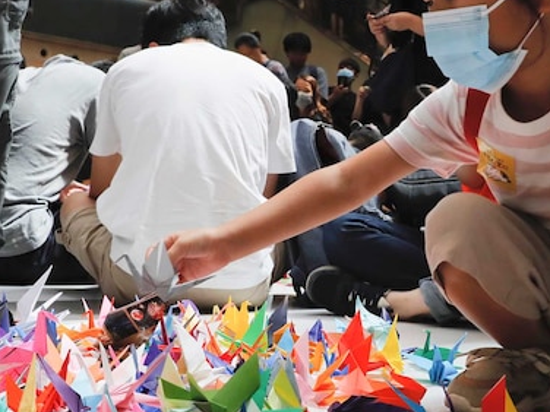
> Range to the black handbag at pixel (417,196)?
~1.86 meters.
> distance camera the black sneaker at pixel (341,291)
~1.85 meters.
